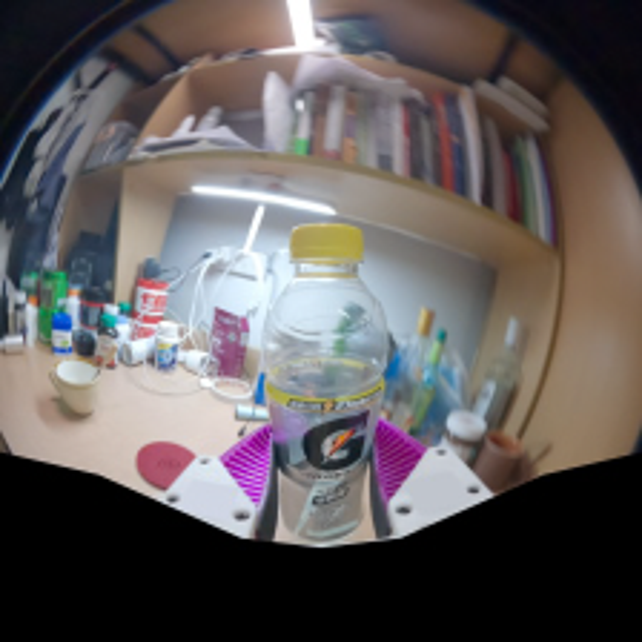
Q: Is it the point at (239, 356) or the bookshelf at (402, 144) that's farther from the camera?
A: Probably the point at (239, 356).
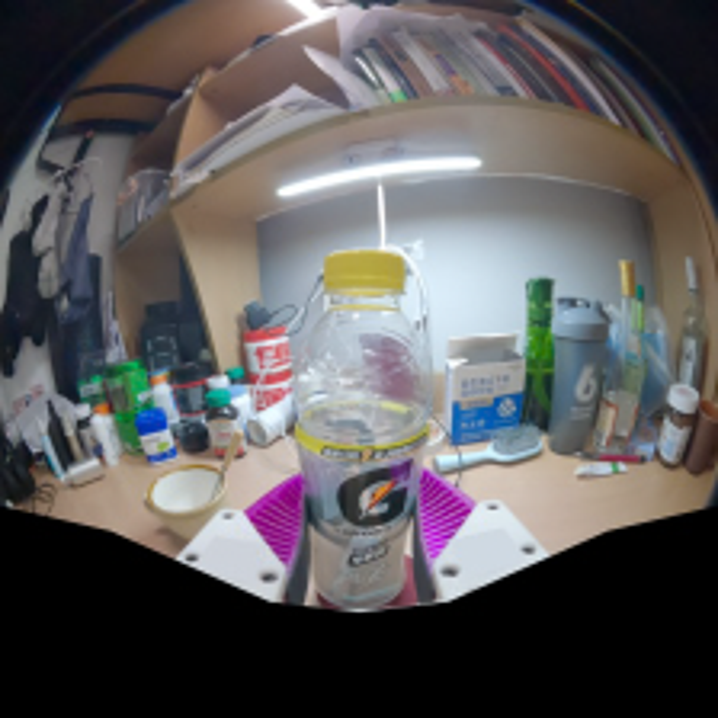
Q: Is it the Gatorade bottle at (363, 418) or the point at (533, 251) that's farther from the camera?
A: Probably the point at (533, 251).
